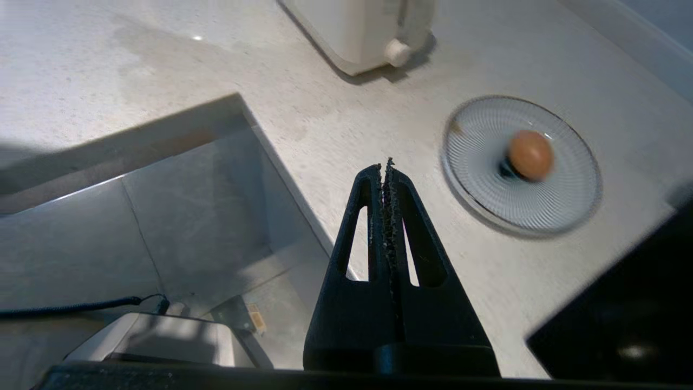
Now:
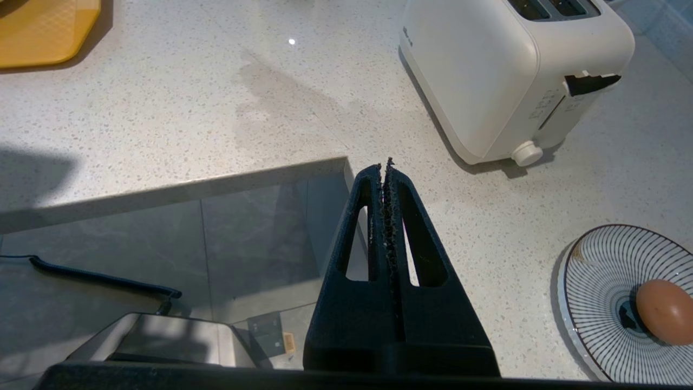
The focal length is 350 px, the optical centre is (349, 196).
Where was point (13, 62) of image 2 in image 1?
out of view
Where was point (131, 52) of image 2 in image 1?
out of view
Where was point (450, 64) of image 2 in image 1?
out of view
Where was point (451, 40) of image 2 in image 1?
out of view
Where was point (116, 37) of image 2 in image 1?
out of view
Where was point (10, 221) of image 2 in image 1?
out of view
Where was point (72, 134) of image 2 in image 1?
out of view
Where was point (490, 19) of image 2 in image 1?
out of view
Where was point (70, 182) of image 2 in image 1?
out of view
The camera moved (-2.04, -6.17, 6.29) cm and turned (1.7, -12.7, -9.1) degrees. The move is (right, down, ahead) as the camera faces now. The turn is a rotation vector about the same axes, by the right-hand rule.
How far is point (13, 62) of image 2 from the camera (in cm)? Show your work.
Match in image 1: out of view, so can't triangulate
Depth: about 40.7 cm
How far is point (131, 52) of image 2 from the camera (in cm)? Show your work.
Match in image 1: out of view, so can't triangulate
Depth: about 45.3 cm
